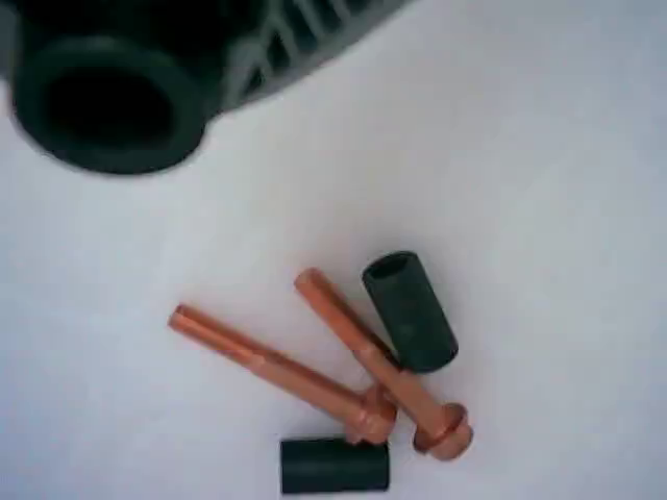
Operator: Is the camera more than 10 centimetres away from pixel (473, 484)? Return a boolean.
Robot: true
